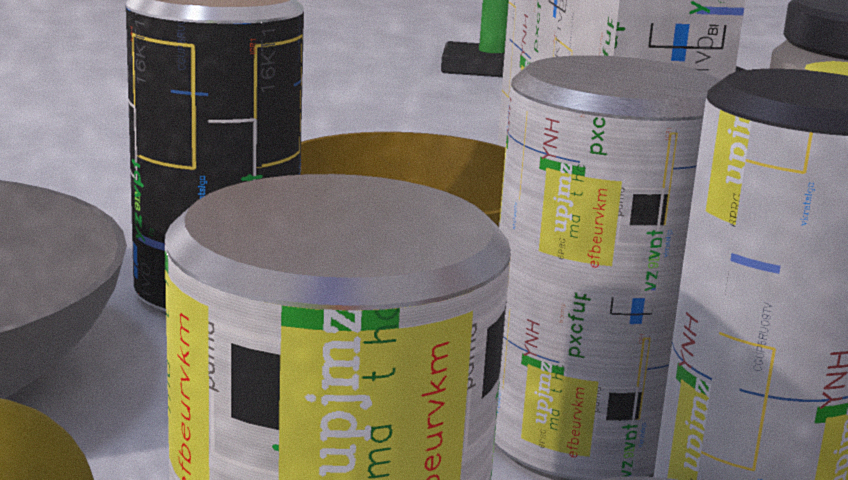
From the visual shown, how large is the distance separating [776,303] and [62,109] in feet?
1.856

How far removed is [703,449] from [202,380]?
5.50 inches

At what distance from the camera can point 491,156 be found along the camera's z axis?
609mm

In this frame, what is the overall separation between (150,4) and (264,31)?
0.042 metres

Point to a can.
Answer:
[594, 258]

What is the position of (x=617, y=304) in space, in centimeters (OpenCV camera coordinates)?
(5.6, 1.9, 34.9)

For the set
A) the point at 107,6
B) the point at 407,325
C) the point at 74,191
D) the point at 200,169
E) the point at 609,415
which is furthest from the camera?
the point at 107,6

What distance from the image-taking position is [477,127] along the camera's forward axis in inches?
30.43

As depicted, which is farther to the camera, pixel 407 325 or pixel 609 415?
pixel 609 415

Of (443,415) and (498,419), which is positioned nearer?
(443,415)

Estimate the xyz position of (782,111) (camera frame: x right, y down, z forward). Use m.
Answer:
(0.083, -0.030, 0.283)

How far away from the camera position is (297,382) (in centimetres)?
23.5

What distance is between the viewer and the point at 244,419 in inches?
9.49

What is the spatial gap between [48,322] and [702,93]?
20.1cm

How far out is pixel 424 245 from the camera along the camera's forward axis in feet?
0.821

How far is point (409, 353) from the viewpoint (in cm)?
23.6

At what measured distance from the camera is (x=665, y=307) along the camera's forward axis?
0.353 m

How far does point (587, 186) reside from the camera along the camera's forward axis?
1.114ft
